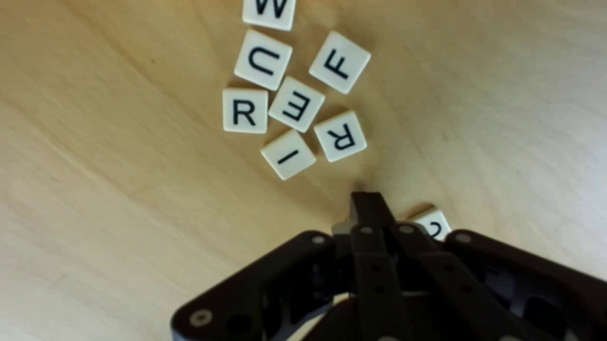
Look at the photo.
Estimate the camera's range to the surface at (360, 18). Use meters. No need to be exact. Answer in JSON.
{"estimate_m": 0.14}
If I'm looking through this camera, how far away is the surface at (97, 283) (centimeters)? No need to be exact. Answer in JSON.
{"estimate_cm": 19}
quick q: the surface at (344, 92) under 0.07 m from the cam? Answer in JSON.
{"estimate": false}
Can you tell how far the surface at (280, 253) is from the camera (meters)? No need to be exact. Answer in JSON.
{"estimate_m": 0.11}
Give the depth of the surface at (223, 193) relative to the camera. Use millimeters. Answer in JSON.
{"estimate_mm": 168}
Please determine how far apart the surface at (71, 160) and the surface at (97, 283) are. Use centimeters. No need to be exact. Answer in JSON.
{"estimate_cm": 8}
